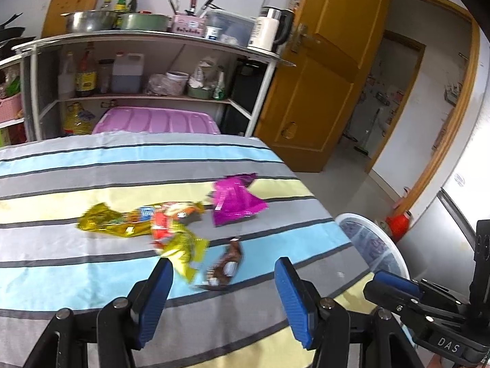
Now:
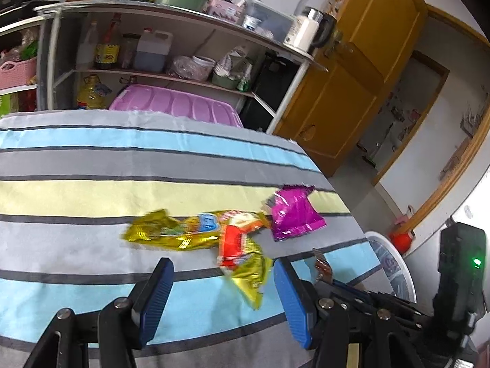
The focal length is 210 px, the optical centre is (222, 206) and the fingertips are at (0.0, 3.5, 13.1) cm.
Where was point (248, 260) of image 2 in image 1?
[174, 239]
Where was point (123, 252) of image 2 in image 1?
[83, 241]
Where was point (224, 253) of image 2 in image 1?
[154, 235]
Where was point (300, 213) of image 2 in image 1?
[238, 199]
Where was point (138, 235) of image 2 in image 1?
[89, 225]
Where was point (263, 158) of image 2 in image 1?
[216, 157]
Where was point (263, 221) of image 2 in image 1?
[196, 208]
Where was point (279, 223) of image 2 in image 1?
[218, 210]
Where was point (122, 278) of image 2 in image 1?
[81, 259]
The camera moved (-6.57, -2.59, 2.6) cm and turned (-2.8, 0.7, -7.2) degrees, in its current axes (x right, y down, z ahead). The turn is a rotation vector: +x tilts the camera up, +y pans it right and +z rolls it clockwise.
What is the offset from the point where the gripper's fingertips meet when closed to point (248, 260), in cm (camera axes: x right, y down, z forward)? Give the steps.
Same point in image 1: (174, 239)
Lens distortion: small
With the camera's turn undone = (174, 239) rotated by (2.8, -0.7, 7.2) degrees = (168, 222)
Disparity in x = 168 − 248 = -80 px
Pixels from centre = 168 − 222 = -54 px
Depth = (focal length × move right − pixels from centre × move ahead) ÷ disparity = (210 × (-6.57) − (-54) × 2.6) ÷ (-80) = (-1379.7 − (-140.4)) ÷ (-80) = -1239.3 ÷ (-80) = 15.5 cm
Right of the camera = (x − centre x) × depth ÷ focal length = (248 − 222) × 15.5 ÷ 210 = 1.9 cm
Down from the camera = (y − centre y) × depth ÷ focal length = (260 − 206) × 15.5 ÷ 210 = 4.0 cm
Offset = (right, down, depth) − fingertips = (1.9, 4.0, 15.5) − (0.0, 3.5, 13.1) = (1.9, 0.5, 2.4) cm
Between the fingers? no
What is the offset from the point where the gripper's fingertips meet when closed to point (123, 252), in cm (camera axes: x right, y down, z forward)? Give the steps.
Same point in image 1: (83, 241)
Lens distortion: too large to triangulate
Depth by eye ≈ 14.2 cm
Right of the camera ≈ -7.4 cm
Down from the camera ≈ 3.5 cm
Offset = (right, down, depth) − fingertips = (-7.4, 3.5, 14.2) − (0.0, 3.5, 13.1) = (-7.4, 0.0, 1.1) cm
Between the fingers? no
